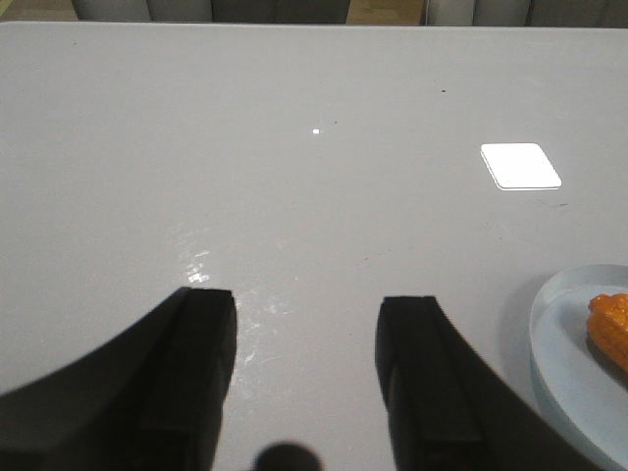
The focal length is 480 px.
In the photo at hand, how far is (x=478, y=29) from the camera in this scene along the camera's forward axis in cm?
77.0

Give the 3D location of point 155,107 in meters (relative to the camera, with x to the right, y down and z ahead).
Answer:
(-0.190, -0.127, 0.577)

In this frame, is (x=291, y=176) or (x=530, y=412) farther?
(x=291, y=176)

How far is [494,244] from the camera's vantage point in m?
0.455

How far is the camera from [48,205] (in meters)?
0.457

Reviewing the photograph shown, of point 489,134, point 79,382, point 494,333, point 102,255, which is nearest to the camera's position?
point 79,382

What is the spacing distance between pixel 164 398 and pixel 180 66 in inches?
24.58

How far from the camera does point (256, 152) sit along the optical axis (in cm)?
52.8

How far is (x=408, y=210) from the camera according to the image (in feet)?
1.573

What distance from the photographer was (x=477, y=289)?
417 mm

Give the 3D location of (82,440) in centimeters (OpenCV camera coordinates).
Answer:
(-3.1, 3.0, 6.4)

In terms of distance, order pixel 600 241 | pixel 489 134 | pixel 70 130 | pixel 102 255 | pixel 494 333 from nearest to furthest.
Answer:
pixel 494 333 < pixel 102 255 < pixel 600 241 < pixel 70 130 < pixel 489 134

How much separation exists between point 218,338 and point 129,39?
0.691m

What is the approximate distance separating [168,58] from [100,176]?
0.791 feet

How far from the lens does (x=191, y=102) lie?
0.587 meters

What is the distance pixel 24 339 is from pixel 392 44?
60.0cm

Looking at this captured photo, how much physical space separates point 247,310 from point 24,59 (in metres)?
0.492

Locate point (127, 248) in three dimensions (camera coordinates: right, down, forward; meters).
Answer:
(-0.165, 0.031, 0.426)

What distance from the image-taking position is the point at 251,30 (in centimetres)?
72.6

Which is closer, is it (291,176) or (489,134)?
(291,176)

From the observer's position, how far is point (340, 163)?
1.721 ft

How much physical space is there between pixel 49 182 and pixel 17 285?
0.124 meters

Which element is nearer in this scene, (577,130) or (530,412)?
(530,412)
